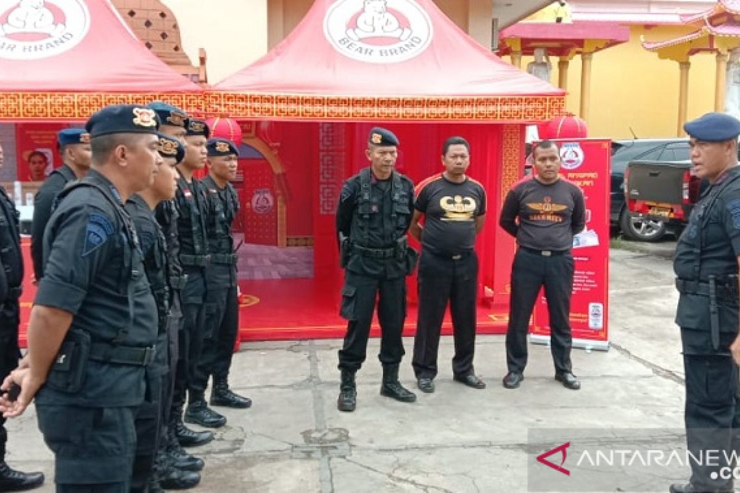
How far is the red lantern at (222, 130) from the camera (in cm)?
564.8
